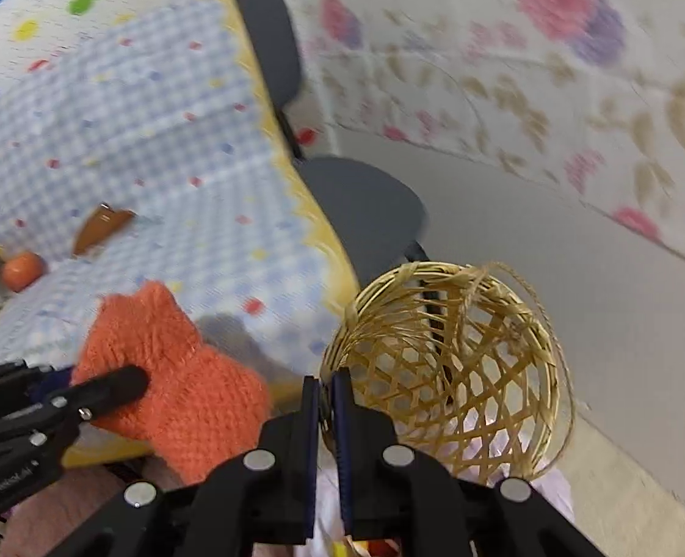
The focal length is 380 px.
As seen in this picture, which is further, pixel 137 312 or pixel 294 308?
pixel 294 308

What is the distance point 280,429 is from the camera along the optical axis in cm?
8.9

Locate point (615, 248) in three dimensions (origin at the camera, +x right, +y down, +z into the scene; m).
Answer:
(0.375, -0.045, 0.415)

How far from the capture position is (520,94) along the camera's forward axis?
0.436 m

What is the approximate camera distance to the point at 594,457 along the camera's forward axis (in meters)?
0.529

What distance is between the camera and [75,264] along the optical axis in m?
0.472

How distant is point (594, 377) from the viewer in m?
0.534

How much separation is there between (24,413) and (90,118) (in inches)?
21.91

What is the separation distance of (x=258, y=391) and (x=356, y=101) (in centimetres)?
74.5

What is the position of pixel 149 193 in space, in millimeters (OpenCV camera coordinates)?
(-324, -147, 568)

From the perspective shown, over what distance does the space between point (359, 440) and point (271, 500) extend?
0.027 m

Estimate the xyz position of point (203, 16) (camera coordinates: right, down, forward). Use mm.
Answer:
(-221, -438, 481)

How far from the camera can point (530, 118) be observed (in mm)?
444

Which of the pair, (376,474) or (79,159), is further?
(79,159)

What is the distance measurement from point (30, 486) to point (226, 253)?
319 millimetres

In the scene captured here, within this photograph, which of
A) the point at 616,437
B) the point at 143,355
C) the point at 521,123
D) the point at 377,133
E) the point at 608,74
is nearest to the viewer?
the point at 143,355

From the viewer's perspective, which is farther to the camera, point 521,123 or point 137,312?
point 521,123

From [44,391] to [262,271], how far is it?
223 mm

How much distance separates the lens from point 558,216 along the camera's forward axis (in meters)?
0.486

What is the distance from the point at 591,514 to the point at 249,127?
88.8 centimetres

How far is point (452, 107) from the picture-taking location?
0.561m

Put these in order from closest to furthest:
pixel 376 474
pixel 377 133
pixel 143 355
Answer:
pixel 376 474 < pixel 143 355 < pixel 377 133

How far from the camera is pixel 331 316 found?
323 millimetres
